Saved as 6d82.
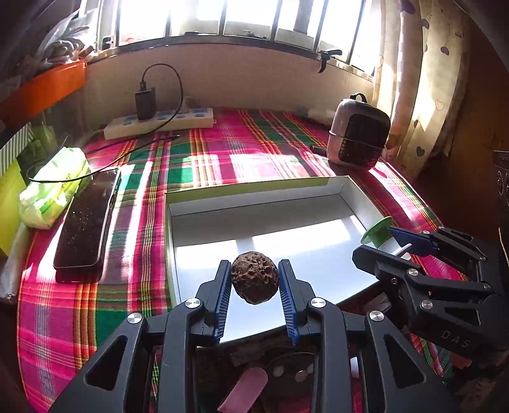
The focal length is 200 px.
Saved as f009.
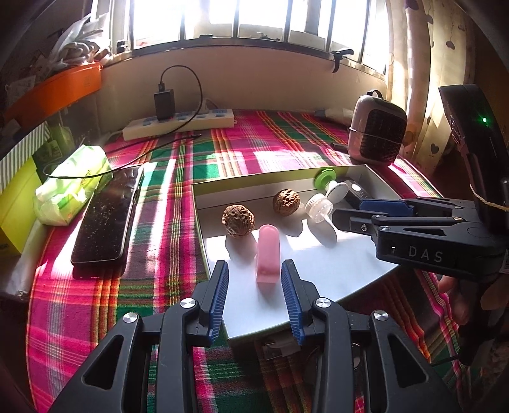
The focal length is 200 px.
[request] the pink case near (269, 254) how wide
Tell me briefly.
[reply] Somewhere near 1.8 cm.
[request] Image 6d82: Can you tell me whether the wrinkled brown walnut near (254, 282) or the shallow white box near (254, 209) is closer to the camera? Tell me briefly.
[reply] Looks like the wrinkled brown walnut.
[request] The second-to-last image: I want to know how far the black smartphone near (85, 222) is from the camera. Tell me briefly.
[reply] Estimated at 16.7 cm.
